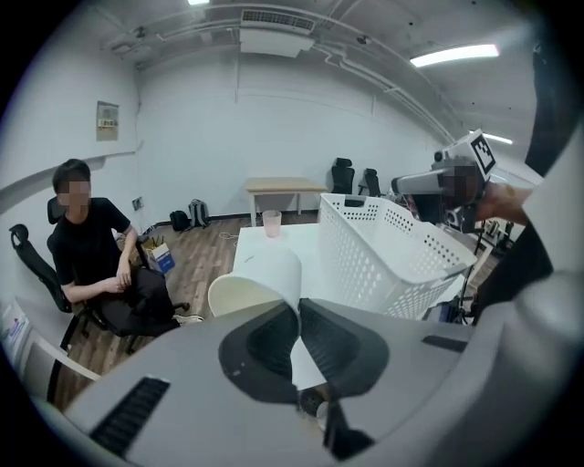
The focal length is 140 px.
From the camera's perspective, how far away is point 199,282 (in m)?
1.22

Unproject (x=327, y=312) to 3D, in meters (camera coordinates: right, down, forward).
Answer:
(0.021, 0.054, 0.084)

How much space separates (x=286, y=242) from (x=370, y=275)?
0.40 metres

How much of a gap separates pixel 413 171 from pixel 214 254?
518.1cm

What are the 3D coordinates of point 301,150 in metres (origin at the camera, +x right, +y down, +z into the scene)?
(0.112, -1.476, 2.287)

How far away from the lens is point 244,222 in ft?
7.92

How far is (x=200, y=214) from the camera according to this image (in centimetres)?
209.4

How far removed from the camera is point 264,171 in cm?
229.1

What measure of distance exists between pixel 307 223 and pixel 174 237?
230.8 centimetres

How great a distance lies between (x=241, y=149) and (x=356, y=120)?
2.31 m

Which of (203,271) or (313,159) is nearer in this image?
(203,271)

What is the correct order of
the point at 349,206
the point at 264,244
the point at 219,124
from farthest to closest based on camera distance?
the point at 219,124
the point at 264,244
the point at 349,206

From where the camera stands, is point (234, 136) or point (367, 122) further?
point (367, 122)

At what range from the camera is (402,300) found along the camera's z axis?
5.47 inches

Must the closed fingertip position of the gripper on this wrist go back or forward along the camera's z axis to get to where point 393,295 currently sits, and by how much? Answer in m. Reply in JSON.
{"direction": "forward", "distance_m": 0.026}

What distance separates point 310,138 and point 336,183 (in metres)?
0.97

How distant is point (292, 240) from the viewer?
0.57 m

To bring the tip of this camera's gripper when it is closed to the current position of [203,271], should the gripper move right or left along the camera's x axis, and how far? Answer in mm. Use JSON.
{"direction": "left", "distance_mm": 1048}

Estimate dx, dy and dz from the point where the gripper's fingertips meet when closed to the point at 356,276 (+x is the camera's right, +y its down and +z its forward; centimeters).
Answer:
(9.8, 2.4, 11.2)

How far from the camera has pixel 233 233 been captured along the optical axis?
2.05 meters

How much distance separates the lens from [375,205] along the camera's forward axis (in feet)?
1.46

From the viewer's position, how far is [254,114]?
1799 mm

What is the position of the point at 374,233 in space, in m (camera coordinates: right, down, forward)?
(0.307, 0.007, 0.492)

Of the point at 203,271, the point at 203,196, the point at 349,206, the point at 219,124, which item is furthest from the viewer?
the point at 203,196

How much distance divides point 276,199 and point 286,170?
581 millimetres

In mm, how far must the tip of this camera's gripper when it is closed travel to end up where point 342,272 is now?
198
